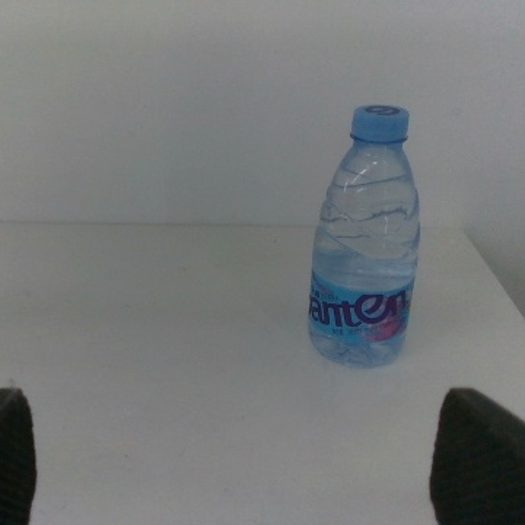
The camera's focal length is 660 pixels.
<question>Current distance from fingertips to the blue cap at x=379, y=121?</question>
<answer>About 299mm</answer>
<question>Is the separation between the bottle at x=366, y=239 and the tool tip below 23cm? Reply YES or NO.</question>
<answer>NO</answer>
